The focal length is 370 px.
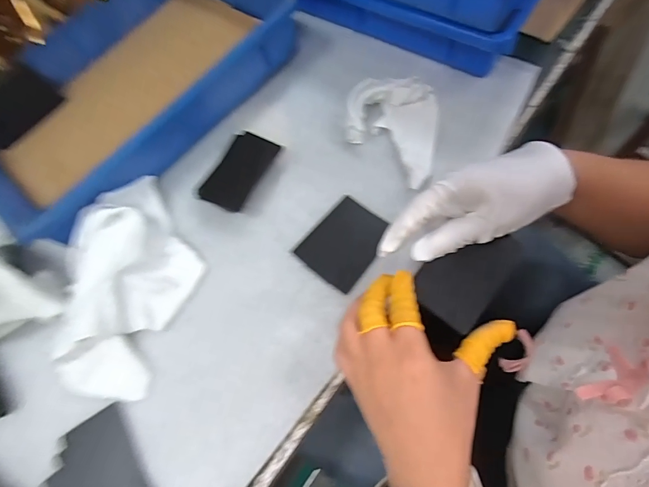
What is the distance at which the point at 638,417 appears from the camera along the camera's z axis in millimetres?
198

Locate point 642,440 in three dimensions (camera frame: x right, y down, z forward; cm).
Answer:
(17.0, 10.5, 18.7)

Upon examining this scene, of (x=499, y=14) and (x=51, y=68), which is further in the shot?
(x=51, y=68)

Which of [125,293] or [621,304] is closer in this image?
[621,304]

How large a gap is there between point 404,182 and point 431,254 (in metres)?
0.123

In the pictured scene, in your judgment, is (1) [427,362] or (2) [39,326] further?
(2) [39,326]

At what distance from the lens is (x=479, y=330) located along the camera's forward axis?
256mm

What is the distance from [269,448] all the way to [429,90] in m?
0.385

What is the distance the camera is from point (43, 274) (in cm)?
37.2

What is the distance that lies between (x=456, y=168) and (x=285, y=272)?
20.8 cm

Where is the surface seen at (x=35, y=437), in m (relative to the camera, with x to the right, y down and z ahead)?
(-0.247, 0.167, 0.329)

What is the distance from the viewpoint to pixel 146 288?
1.160ft

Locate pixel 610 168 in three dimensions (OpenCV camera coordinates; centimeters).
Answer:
(22.7, -6.0, 27.9)

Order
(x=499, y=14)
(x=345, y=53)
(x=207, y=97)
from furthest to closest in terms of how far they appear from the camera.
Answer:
(x=345, y=53) > (x=207, y=97) > (x=499, y=14)

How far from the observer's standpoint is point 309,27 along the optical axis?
0.490 metres

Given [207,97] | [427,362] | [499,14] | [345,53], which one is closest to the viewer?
[427,362]

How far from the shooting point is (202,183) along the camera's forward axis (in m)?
0.411

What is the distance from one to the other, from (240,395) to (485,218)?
24.8cm

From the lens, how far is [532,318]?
0.431m

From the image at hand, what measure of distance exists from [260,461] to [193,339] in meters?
0.120

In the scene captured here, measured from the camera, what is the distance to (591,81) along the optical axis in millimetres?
939

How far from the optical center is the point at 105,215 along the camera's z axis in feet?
1.206

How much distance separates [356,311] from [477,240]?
4.16 inches
